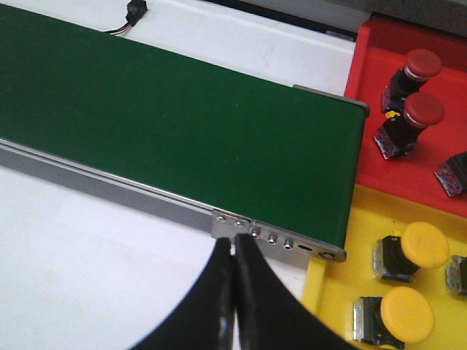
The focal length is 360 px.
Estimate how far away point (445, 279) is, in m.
0.35
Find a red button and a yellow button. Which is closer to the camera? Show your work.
Red button: pixel (424, 62), depth ≈ 37.8 cm
Yellow button: pixel (407, 316), depth ≈ 25.9 cm
Depths: 25.9 < 37.8
Answer: yellow button
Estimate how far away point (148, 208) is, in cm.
36.8
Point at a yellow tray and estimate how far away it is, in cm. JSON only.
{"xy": [380, 214], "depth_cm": 37.4}
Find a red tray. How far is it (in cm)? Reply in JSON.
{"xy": [384, 40], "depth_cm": 48.0}
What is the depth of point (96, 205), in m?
0.37
